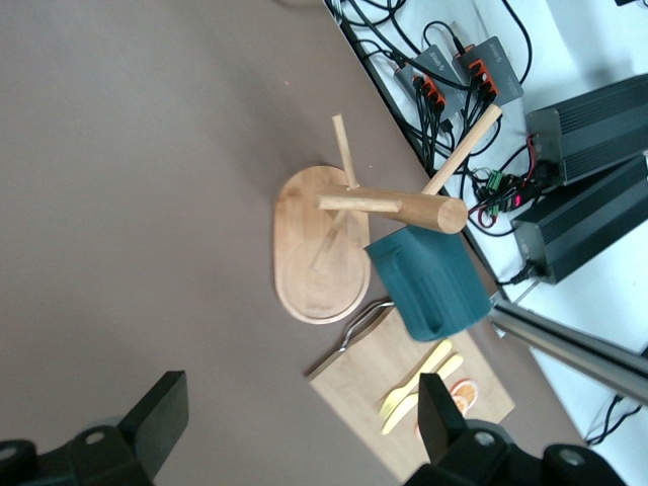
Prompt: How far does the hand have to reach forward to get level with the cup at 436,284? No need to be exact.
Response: 148 mm ahead.

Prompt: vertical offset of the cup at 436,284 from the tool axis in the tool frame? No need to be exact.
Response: You'd move 21 mm up.

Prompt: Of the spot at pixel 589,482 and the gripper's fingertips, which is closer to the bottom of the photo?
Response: The spot at pixel 589,482 is closer to the bottom edge than the gripper's fingertips.

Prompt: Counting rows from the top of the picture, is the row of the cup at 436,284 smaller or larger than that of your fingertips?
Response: The row number is smaller for the cup at 436,284.

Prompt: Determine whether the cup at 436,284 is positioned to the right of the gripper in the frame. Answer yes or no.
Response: yes

